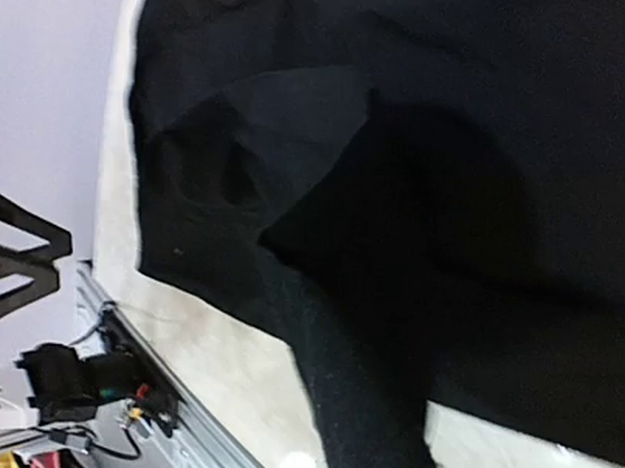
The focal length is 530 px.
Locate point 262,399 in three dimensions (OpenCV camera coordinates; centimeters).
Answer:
(-4.4, 14.1, 43.8)

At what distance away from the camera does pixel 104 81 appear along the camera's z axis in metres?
0.64

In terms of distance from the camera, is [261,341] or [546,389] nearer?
[546,389]

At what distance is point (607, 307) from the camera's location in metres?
0.22

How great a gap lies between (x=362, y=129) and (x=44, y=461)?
0.80 m

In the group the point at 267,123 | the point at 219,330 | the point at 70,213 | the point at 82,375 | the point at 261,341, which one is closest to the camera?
the point at 267,123

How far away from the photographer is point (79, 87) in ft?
2.02

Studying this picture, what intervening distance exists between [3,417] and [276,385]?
312mm

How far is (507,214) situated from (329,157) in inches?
4.92

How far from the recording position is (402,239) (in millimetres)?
292

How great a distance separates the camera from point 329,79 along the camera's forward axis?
33.3 centimetres

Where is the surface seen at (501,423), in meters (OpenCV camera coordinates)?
(0.105, 0.106, 0.270)

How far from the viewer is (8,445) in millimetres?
734

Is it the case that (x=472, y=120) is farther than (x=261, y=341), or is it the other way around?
(x=261, y=341)

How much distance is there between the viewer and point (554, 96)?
0.772 ft

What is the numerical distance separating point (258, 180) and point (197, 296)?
12.9 centimetres

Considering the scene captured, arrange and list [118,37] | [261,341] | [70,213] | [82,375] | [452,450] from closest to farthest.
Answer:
[452,450]
[261,341]
[82,375]
[118,37]
[70,213]

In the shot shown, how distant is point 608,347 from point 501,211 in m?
0.09

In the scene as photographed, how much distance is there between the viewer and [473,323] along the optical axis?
0.911 feet

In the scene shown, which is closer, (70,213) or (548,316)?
(548,316)

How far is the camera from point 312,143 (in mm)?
348

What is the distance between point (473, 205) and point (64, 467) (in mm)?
850

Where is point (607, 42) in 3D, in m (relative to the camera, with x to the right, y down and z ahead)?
(0.137, -0.094, 0.212)
